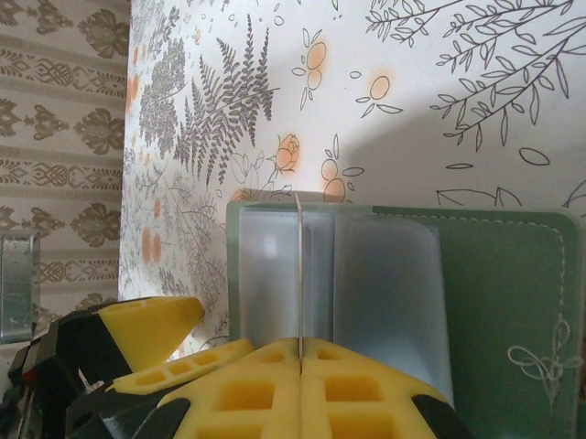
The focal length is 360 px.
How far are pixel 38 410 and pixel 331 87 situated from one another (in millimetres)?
180

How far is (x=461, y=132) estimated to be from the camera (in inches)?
3.94

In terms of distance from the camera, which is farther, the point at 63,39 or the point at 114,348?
the point at 63,39

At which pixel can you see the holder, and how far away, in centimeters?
[504,302], 8.7 centimeters

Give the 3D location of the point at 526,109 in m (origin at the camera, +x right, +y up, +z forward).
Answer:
(0.057, 0.027, 0.087)

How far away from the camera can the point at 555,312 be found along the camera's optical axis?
0.257 feet

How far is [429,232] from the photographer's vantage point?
0.317ft

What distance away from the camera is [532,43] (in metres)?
0.086

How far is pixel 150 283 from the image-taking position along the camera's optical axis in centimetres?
36.3

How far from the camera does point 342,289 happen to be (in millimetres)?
113

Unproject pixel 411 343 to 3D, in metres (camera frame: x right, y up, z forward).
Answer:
(0.032, -0.034, 0.098)

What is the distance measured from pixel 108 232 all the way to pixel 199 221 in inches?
14.65

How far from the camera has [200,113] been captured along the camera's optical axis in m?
0.260

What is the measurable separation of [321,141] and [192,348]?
7.64 inches

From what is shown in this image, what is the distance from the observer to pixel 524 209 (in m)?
0.086

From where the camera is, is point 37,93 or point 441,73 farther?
point 37,93

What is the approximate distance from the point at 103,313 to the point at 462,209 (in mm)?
212

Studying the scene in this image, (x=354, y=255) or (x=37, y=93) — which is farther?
(x=37, y=93)

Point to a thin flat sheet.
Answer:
(299, 265)
